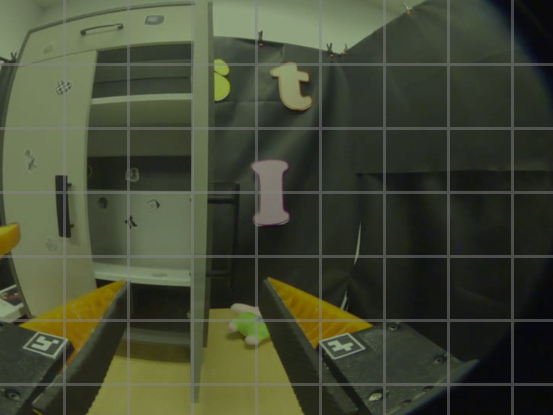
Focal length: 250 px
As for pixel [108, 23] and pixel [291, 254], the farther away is pixel [291, 254].
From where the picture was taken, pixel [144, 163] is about 70.0 centimeters away.
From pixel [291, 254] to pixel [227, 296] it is 36.9 centimeters.
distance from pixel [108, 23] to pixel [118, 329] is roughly 69.5 centimeters
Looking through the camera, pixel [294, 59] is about 106.2 centimeters away.
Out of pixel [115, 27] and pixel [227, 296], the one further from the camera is pixel [227, 296].
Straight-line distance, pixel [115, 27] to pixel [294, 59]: 93.8 centimeters.
